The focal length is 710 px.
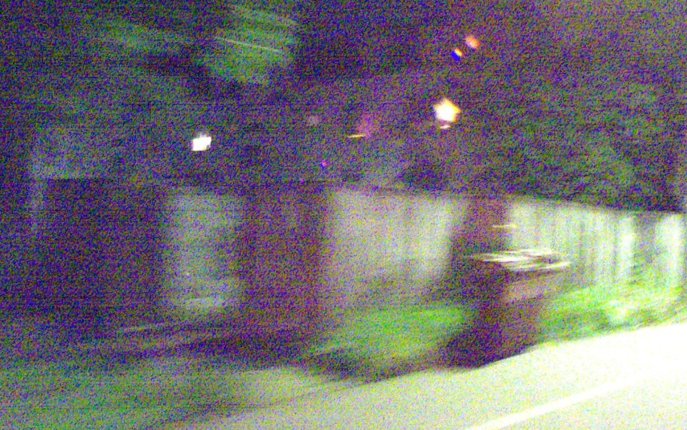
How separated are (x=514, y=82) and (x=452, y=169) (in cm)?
395

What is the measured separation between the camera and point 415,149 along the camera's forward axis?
26.4m

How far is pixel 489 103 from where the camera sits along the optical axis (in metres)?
22.1

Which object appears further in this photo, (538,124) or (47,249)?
(538,124)

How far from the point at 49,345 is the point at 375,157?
824 inches

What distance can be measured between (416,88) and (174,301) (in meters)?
18.6

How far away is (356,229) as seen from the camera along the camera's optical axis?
8.25 metres

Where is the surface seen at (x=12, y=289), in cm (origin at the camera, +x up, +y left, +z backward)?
(-108, 495, -999)

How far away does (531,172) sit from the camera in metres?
22.4

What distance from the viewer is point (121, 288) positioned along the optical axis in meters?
8.62

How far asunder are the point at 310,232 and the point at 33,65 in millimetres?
3892

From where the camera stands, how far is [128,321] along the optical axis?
8691 millimetres

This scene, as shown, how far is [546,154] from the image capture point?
22386 millimetres

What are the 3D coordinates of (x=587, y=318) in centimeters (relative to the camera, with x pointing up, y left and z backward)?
(-138, -329, -1041)

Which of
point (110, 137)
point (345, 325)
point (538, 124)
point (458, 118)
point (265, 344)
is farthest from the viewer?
point (110, 137)

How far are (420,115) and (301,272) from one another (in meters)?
19.1

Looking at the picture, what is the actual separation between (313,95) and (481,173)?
796 cm

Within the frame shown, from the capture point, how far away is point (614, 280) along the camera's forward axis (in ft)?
44.0

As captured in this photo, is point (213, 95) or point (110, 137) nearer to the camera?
point (213, 95)

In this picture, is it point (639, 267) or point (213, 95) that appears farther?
point (213, 95)

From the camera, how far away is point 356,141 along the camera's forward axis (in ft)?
91.5

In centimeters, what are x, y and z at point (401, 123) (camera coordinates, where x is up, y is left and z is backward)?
(324, -206, -2680)

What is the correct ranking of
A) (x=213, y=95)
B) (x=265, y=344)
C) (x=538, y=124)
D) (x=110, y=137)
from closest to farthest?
(x=265, y=344)
(x=538, y=124)
(x=213, y=95)
(x=110, y=137)
